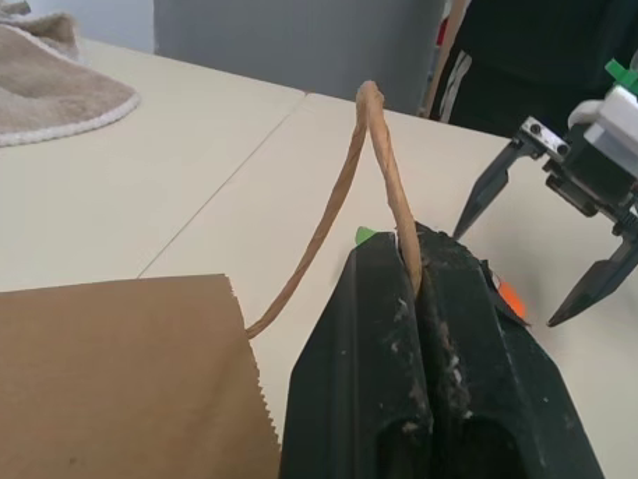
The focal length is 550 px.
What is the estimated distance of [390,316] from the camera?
0.217 feet

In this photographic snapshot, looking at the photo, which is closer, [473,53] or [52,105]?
[52,105]

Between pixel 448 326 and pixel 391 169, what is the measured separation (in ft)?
0.097

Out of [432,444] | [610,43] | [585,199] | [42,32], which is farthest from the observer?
[610,43]

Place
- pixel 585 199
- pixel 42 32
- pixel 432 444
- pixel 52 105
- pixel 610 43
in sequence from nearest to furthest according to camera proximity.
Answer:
pixel 432 444 → pixel 585 199 → pixel 52 105 → pixel 42 32 → pixel 610 43

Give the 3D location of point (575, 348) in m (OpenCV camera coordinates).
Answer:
(0.167, 0.072, 0.358)

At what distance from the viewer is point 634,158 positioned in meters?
0.282

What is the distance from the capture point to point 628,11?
84.2 cm

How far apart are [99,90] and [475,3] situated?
2.091 feet

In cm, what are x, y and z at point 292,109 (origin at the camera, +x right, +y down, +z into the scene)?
(-3.2, -15.4, 65.9)

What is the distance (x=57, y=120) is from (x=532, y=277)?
1.461 ft

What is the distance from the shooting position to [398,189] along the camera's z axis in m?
0.083

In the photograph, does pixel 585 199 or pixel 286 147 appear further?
pixel 286 147

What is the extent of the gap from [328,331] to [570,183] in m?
0.286

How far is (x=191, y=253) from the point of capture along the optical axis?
40.5 cm

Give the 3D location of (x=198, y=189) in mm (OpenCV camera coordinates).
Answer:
(-101, -43, 478)

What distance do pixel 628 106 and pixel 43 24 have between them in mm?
665

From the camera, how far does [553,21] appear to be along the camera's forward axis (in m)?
0.864

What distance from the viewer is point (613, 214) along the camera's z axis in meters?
0.312

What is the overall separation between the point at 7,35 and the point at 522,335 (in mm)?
670

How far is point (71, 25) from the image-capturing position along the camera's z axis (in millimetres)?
710

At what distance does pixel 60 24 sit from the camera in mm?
700

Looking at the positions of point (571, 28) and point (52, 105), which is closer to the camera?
point (52, 105)
